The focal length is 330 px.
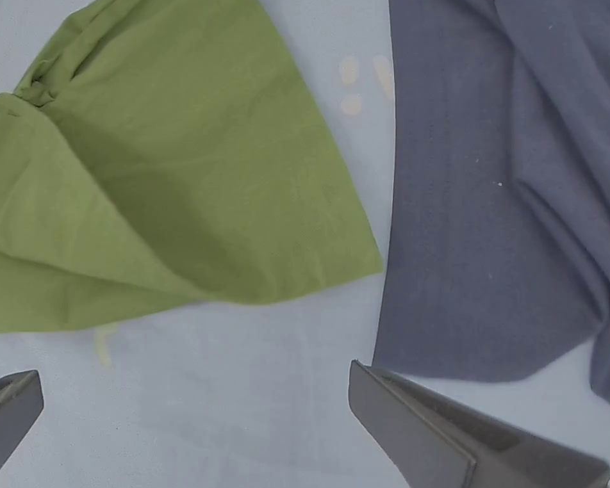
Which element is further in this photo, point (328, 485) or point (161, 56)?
point (161, 56)

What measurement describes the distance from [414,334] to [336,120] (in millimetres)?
97

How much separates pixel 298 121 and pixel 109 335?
6.29 inches

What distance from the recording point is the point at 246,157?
0.505ft

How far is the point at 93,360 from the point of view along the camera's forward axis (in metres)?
0.17

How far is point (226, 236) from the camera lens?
15.3cm

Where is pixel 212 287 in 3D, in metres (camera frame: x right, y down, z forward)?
(-0.041, 0.020, 0.146)

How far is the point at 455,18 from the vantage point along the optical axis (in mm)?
138

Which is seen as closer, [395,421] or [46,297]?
[395,421]

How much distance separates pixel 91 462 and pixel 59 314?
0.335 ft

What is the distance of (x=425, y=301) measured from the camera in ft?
0.43

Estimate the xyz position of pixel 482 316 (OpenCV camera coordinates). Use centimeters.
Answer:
(6.8, 2.7, 12.5)

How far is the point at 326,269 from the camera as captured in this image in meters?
0.14

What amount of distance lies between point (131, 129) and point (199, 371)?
14.5 centimetres

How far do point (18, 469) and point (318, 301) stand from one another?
11.35 inches

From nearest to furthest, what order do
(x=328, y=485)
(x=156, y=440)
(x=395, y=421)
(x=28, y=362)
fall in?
1. (x=395, y=421)
2. (x=328, y=485)
3. (x=156, y=440)
4. (x=28, y=362)

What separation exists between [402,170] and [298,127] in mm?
50

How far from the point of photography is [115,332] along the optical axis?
0.557 feet

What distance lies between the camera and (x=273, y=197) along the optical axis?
14.9 cm

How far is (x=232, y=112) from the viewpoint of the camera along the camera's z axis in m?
0.16

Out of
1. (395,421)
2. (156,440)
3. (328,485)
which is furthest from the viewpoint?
(156,440)

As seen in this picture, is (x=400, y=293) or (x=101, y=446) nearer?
(x=400, y=293)

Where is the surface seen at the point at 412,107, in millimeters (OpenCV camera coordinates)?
(50, -57, 142)
